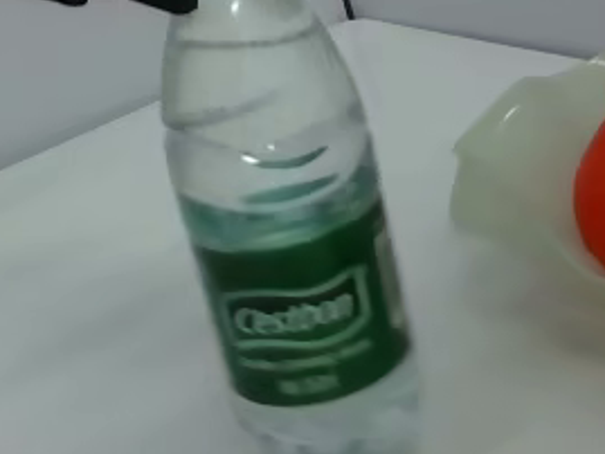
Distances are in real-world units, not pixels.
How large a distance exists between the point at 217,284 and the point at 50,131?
50.6 cm

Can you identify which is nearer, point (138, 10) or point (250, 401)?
point (250, 401)

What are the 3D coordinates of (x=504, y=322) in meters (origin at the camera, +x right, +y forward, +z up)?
(0.075, 0.510, -0.036)

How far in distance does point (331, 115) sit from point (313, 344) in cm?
6.8

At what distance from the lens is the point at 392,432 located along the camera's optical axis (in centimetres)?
42.0

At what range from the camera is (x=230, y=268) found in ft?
1.296

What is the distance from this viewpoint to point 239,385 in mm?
420

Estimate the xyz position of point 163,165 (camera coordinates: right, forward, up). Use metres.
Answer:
(-0.080, 0.783, 0.036)

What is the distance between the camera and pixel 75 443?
0.517 metres

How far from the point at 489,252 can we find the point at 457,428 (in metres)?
0.128

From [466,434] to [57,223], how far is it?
0.358 meters

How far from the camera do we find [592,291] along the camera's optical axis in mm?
467

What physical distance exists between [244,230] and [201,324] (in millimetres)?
199

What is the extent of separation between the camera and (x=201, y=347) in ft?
1.838

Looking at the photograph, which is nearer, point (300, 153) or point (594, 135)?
point (300, 153)

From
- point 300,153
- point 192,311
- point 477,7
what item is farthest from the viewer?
point 477,7

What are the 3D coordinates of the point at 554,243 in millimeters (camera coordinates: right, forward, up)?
(85, 464, -6)

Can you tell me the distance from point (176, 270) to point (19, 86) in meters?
0.279

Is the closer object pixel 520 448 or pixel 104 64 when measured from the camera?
pixel 520 448

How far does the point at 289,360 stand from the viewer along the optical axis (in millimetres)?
403

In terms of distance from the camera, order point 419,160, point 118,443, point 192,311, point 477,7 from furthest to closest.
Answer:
point 477,7 → point 419,160 → point 192,311 → point 118,443

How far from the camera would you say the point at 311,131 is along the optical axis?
1.253 ft

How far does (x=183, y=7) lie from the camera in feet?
1.201
